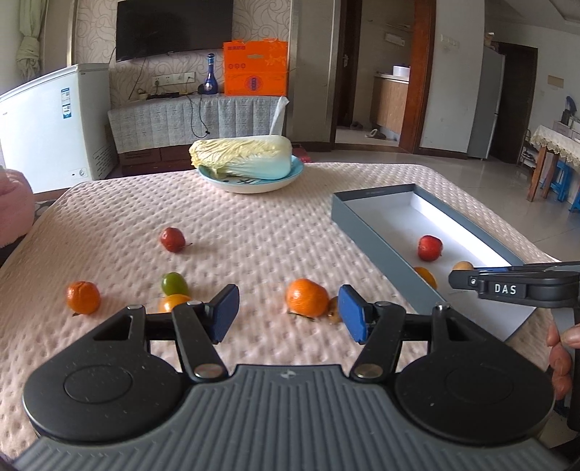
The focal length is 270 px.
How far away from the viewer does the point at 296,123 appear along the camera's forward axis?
7.046ft

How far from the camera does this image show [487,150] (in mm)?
2808

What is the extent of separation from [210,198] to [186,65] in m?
1.865

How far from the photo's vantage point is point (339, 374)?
0.056 metres

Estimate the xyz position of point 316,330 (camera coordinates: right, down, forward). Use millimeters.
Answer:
(25, 96, 240)

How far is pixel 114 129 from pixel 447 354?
201.7 cm

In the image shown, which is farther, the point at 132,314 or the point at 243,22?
the point at 243,22

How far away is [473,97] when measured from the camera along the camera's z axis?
231.4 centimetres

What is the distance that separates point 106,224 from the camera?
14.33 inches

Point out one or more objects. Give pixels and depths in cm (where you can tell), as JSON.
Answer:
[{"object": "small brown kiwi", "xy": [334, 310]}, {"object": "green fruit", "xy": [174, 283], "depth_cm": 25.0}, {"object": "small orange fruit", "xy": [173, 303]}, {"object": "blue plate", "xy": [250, 179]}, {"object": "red fruit", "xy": [172, 239], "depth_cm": 31.1}, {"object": "Chinese cabbage", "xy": [241, 157], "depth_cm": 47.2}]

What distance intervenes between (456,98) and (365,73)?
4.392ft

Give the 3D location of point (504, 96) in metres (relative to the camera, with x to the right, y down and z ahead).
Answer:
(3.067, -1.865, 2.580)

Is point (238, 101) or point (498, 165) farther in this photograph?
point (498, 165)

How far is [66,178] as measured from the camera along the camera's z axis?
52.86 inches

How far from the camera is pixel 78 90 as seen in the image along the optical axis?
1.087 meters

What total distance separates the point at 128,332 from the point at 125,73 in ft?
7.634

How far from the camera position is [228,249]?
0.335m

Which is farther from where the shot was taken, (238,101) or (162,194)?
(238,101)
